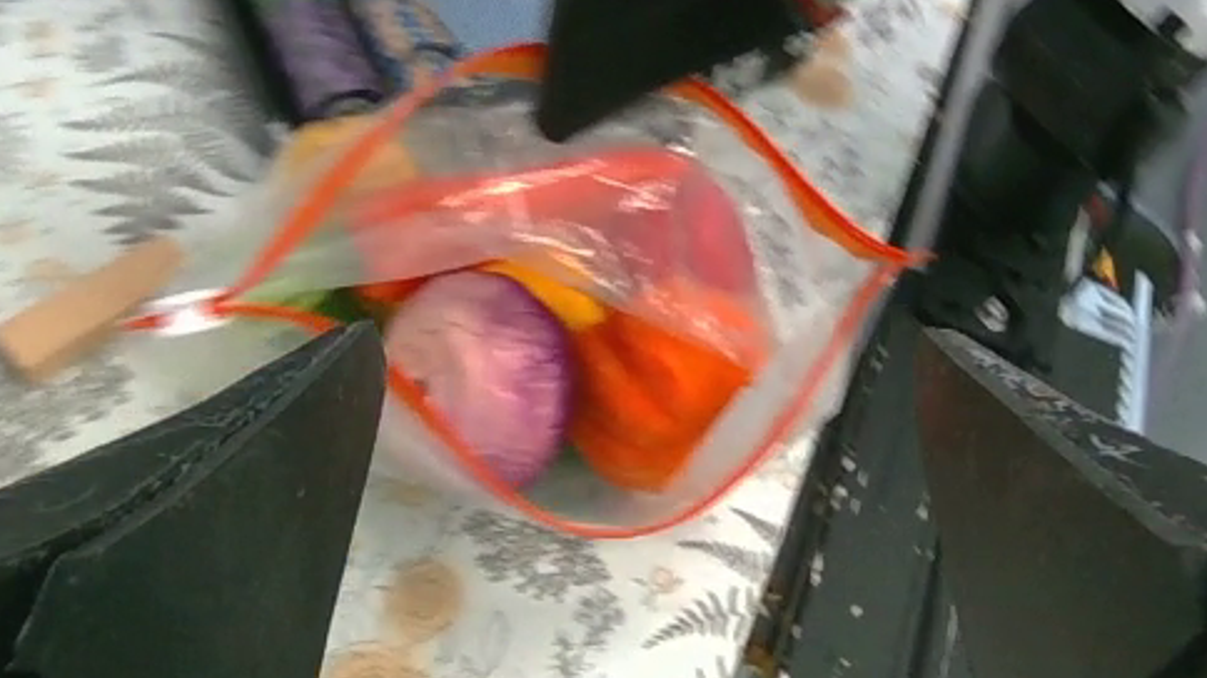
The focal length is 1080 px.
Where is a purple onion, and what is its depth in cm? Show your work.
Pixel: (480, 345)
Endpoints: (419, 288), (562, 431)
Span in the image = √((562 − 419)² + (431 − 288)²) = 202 px
Real span ≈ 6.8 cm
Distance from the camera = focal length × real span / span in the image = 1080 × 6.8 / 202 = 36.4 cm
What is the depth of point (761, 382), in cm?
48.5
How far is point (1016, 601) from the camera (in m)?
0.11
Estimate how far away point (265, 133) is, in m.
0.52
